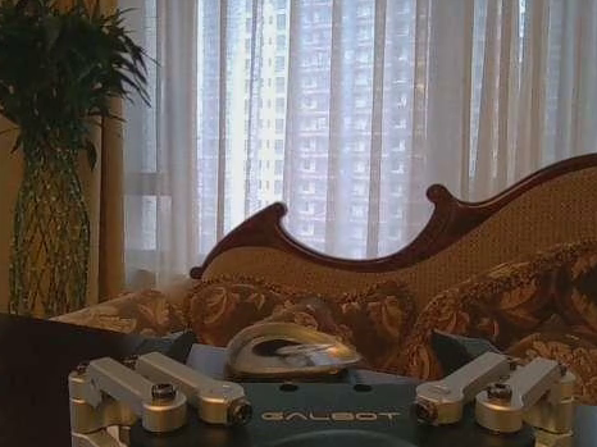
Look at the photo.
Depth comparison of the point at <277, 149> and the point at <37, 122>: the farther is the point at <277, 149>.
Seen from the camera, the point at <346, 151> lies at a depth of 2.3 m.
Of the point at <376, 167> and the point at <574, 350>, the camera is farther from the point at <376, 167>.
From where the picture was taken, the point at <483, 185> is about 2.1 m away.
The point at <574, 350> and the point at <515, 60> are 1.4 m apart.
